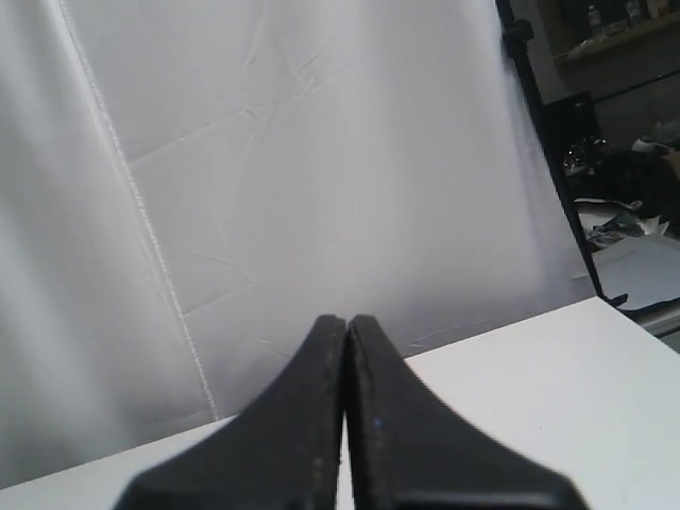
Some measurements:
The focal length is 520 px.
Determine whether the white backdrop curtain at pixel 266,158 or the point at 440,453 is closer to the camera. the point at 440,453
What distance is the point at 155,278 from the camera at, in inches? 32.6in
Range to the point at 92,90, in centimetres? 77.2cm
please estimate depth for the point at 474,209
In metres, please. 0.781m
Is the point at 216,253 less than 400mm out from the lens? no
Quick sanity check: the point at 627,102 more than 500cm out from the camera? no
